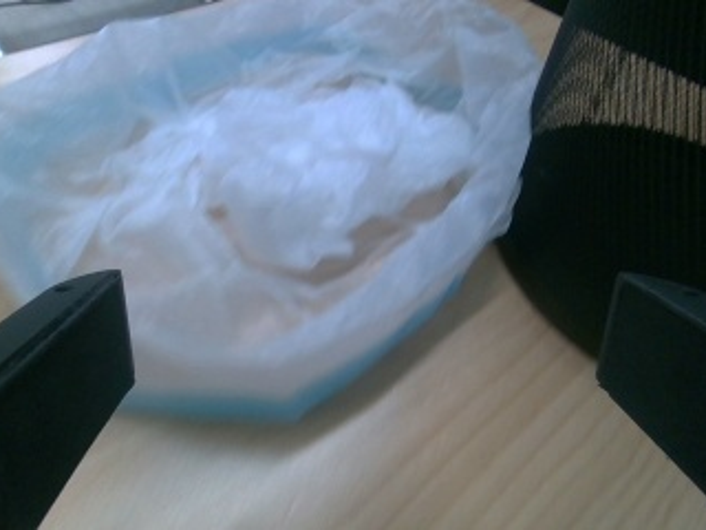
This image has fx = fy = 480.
Question: Tell me the distance from the viewpoint to the surface at (325, 62).
Answer: About 31.6 cm.

Question: Judge whether the surface at (618, 427) lies more than 50 cm away from the camera.
Answer: Nope.

Question: The surface at (100, 345) and the surface at (455, 78): which is further from the camera?
Answer: The surface at (455, 78).

Question: Depth-wise, which is further back, the surface at (393, 447) or the surface at (305, 115)?
Answer: The surface at (305, 115).

Question: Is the surface at (107, 89) out past 20 cm from the camera?
Answer: Yep.

Question: Between the surface at (305, 115) and the surface at (455, 78), how far is it?
Answer: About 11.2 cm.

